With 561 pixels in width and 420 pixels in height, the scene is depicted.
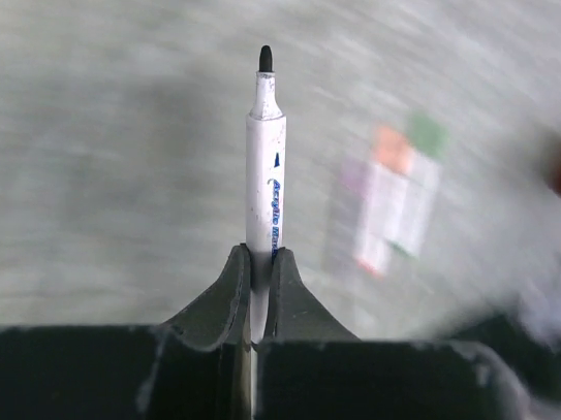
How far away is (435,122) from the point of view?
0.360m

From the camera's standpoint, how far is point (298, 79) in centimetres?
26.1

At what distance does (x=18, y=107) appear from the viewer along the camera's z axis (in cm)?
17.9

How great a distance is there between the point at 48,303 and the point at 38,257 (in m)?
0.027

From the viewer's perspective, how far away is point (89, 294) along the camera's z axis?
222 mm

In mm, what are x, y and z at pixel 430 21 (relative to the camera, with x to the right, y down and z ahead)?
(119, -151, 318)

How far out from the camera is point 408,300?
1.387 ft

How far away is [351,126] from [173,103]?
0.138 metres

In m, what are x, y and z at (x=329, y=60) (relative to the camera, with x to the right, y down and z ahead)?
(0.033, -0.101, 0.271)

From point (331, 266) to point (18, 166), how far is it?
9.06 inches

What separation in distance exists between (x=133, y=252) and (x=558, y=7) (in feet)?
1.627

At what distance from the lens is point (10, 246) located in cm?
19.3

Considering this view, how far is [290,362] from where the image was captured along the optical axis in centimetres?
3.3

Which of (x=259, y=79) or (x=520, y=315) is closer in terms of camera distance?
(x=259, y=79)

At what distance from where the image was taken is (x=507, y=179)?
1.562 feet

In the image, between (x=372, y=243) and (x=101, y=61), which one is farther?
(x=372, y=243)

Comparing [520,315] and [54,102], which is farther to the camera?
[520,315]

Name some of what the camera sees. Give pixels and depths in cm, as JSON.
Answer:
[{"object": "white-barrelled pen", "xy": [263, 165], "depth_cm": 12.4}]
